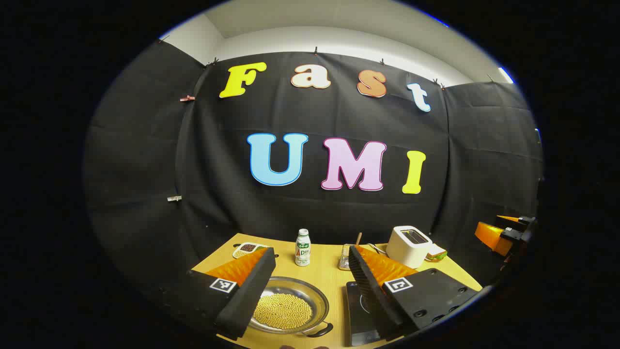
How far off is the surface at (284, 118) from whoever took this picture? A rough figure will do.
32 inches or so.
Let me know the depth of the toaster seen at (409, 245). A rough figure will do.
Looks like 18 inches.
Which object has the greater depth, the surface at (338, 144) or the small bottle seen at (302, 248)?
The more distant is the surface at (338, 144).
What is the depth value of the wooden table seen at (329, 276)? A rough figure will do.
20 inches.
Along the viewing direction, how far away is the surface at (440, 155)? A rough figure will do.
Close to 32 inches.
